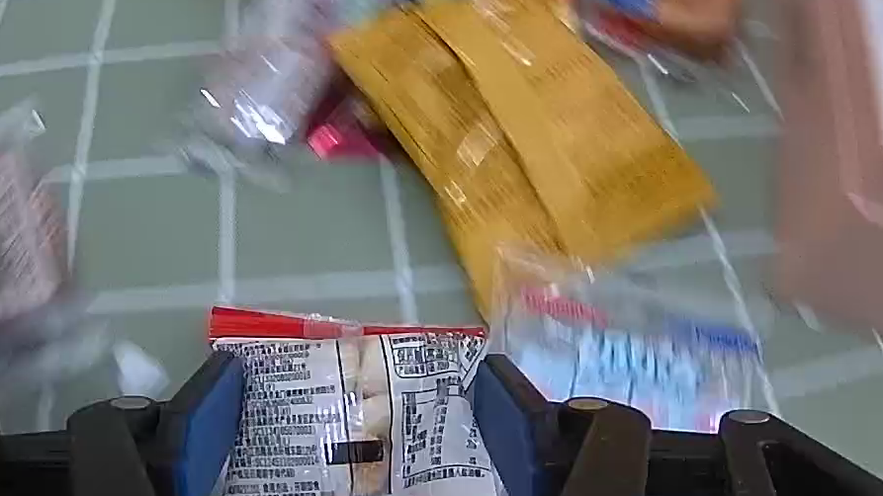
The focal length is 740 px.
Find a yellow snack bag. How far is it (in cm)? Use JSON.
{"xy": [408, 74], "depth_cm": 22.2}
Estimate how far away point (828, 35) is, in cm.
21.0
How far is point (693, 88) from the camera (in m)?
0.26
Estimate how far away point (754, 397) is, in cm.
18.7
